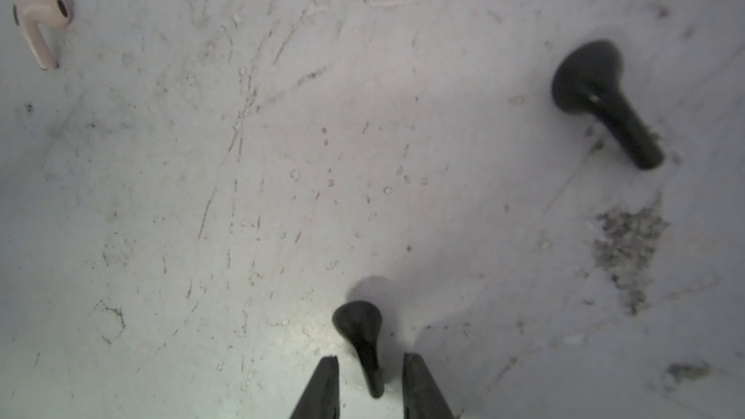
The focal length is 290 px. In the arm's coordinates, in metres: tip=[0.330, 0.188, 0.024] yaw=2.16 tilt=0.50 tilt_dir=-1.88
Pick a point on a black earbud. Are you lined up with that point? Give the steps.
Black earbud: at (360, 322)
Where the gripper would land: (371, 367)
Gap right in the image ≈ -0.004 m
Gap up in the image ≈ 0.014 m
Image right, in the arm's axes = (cos(yaw), sin(yaw)) = (cos(2.16), sin(2.16)) = (-0.556, 0.831)
Image up, in the arm's axes = (-sin(yaw), cos(yaw)) = (-0.831, -0.556)
Move = gap right × image right + gap up × image up = -0.004 × (-0.556, 0.831) + 0.014 × (-0.831, -0.556) = (-0.009, -0.011) m
Goal = tip + move = (0.330, 0.188) + (-0.009, -0.011) = (0.321, 0.177) m
Length of the move = √((-0.009)² + (-0.011)²) = 0.014 m
Lined up (within 0.02 m)? 0.014 < 0.02, so yes
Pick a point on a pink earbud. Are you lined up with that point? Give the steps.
Pink earbud: at (41, 11)
Where the gripper would land: (371, 367)
Gap right in the image ≈ -0.147 m
Gap up in the image ≈ 0.126 m
Image right, in the arm's axes = (cos(yaw), sin(yaw)) = (cos(2.16), sin(2.16)) = (-0.556, 0.831)
Image up, in the arm's axes = (-sin(yaw), cos(yaw)) = (-0.831, -0.556)
Move = gap right × image right + gap up × image up = -0.147 × (-0.556, 0.831) + 0.126 × (-0.831, -0.556) = (-0.023, -0.192) m
Goal = tip + move = (0.330, 0.188) + (-0.023, -0.192) = (0.307, -0.004) m
Length of the move = √((-0.023)² + (-0.192)²) = 0.193 m
Lined up (within 0.02 m)? 0.193 ≥ 0.02, so no
